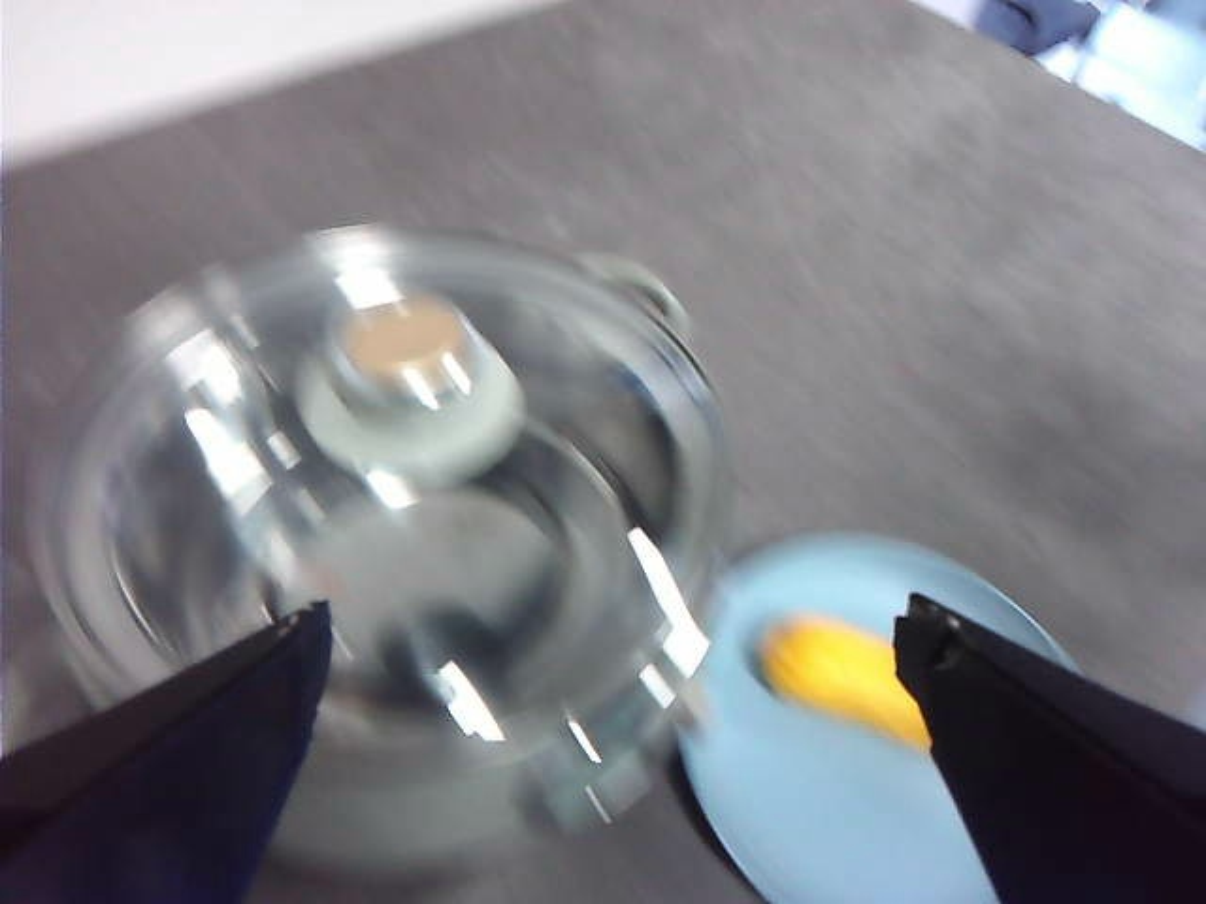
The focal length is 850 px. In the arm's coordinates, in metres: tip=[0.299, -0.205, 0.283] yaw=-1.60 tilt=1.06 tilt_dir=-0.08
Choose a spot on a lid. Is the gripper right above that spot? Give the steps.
Lid: at (449, 437)
Spot straight below the gripper: below the image
Gap right in the image ≈ -0.047 m
Gap up in the image ≈ 0.122 m
Image right, in the arm's axes = (cos(yaw), sin(yaw)) = (cos(-1.60), sin(-1.60)) = (-0.029, -1.000)
Image up, in the arm's axes = (-sin(yaw), cos(yaw)) = (1.000, -0.029)
Move = gap right * image right + gap up * image up = -0.047 * (-0.029, -1.000) + 0.122 * (1.000, -0.029) = (0.123, 0.043) m
Goal = tip + move = (0.299, -0.205) + (0.123, 0.043) = (0.422, -0.162) m
Length of the move = sqrt(0.123^2 + 0.043^2) = 0.130 m
Lined up (within 0.02 m)? 0.130 >= 0.02, so no
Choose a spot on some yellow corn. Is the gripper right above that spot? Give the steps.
Yellow corn: at (839, 682)
Spot straight below the gripper: below the image
Gap right in the image ≈ 0.025 m
Gap up in the image ≈ -0.021 m (as if seen from straight overhead; perspective puts the point's pixel above the landing spot)
Image right, in the arm's axes = (cos(yaw), sin(yaw)) = (cos(-1.60), sin(-1.60)) = (-0.029, -1.000)
Image up, in the arm's axes = (-sin(yaw), cos(yaw)) = (1.000, -0.029)
Move = gap right * image right + gap up * image up = 0.025 * (-0.029, -1.000) + (-0.021) * (1.000, -0.029) = (-0.022, -0.024) m
Goal = tip + move = (0.299, -0.205) + (-0.022, -0.024) = (0.277, -0.229) m
Length of the move = sqrt((-0.022)^2 + (-0.024)^2) = 0.033 m
Lined up (within 0.02 m)? 0.033 >= 0.02, so no
